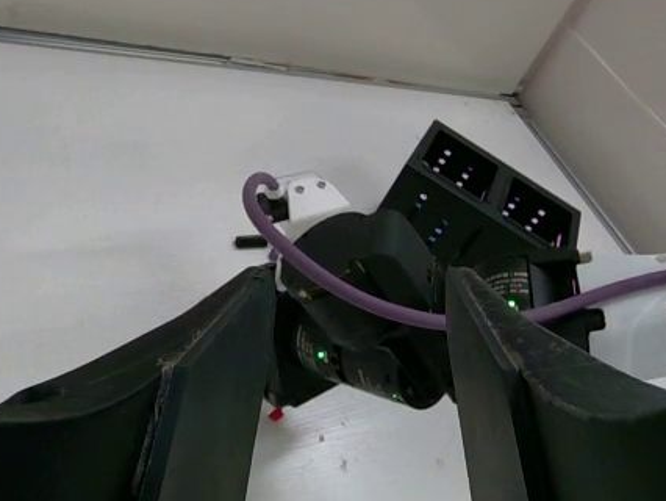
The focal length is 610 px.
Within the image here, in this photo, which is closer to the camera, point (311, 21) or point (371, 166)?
point (371, 166)

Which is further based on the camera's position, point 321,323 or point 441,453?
point 441,453

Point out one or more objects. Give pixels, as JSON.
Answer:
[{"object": "black marker", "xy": [249, 245]}]

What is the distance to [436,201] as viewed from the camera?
1.917 ft

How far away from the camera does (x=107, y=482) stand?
66 millimetres

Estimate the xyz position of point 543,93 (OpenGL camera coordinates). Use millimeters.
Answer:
(382, 286, -1070)

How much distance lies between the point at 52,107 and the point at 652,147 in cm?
81.7

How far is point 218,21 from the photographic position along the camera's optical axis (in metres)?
0.78

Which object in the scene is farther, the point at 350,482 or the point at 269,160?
the point at 269,160

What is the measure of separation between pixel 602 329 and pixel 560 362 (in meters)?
0.24

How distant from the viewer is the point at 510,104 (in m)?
1.07

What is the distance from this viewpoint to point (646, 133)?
2.948ft

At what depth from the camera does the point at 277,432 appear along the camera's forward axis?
0.49 meters

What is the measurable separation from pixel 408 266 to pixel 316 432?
24.1cm

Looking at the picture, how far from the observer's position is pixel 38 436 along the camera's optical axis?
54 mm

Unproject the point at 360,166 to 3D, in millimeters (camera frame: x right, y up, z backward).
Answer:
(35, 105, -760)

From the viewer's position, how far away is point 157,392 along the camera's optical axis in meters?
0.08

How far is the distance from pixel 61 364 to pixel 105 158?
224mm
